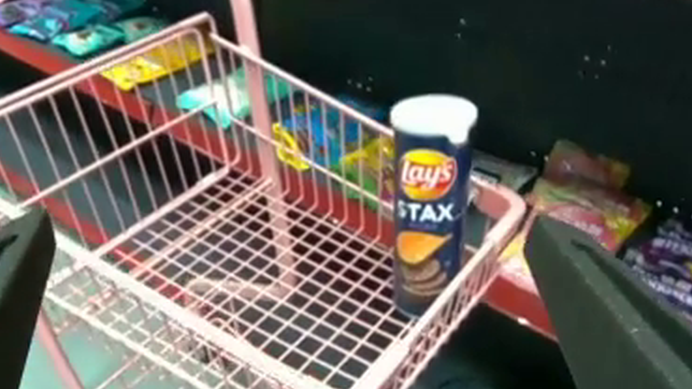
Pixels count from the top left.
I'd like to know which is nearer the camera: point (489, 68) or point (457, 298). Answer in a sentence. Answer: In this photo, of point (489, 68) and point (457, 298), the one closer to the camera is point (457, 298).
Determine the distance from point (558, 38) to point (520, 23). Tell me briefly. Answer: The 3D distance between point (558, 38) and point (520, 23) comes to 2.2 inches.
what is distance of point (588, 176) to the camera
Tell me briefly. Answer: Along the camera's viewing axis, point (588, 176) is 39.0 inches out.
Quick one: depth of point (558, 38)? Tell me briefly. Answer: Measured from the camera, point (558, 38) is 37.0 inches away.
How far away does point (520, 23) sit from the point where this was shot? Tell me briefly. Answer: The camera sees point (520, 23) at a depth of 37.7 inches.
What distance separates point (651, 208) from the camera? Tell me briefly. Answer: Point (651, 208) has a depth from the camera of 36.8 inches.
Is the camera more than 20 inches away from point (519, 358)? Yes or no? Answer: yes
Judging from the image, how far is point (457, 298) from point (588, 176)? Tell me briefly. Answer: From point (457, 298) to point (588, 176) it is 20.8 inches.
